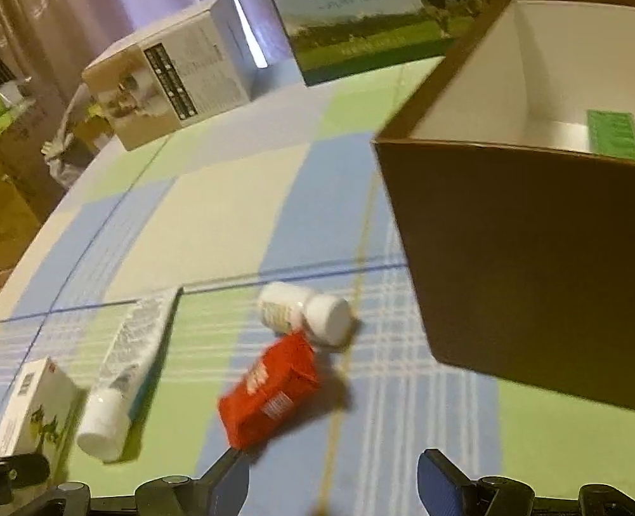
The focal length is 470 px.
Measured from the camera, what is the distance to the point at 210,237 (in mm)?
371

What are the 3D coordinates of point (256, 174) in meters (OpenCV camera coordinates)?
(-0.054, -0.076, 0.421)

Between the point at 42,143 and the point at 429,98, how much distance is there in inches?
49.97

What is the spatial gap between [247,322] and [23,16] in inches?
73.22

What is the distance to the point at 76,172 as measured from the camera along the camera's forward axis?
3.610ft

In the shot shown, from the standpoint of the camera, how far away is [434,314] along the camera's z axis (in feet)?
0.643

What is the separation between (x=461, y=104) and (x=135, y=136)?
493 millimetres

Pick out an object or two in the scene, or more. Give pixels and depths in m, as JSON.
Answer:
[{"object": "green carton", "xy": [614, 133], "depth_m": 0.219}, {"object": "brown box", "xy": [620, 262], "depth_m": 0.125}]

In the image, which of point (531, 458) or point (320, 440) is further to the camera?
point (320, 440)

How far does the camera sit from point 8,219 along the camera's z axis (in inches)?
42.20

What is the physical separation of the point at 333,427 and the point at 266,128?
0.358m

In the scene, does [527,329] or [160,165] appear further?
[160,165]

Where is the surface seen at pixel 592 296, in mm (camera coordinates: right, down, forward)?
(92, 10, 141)

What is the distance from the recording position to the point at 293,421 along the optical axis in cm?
22.2

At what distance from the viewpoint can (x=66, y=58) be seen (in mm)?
1521

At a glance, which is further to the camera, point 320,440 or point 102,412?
point 102,412

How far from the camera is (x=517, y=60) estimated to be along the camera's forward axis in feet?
0.994

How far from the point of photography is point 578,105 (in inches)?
12.58
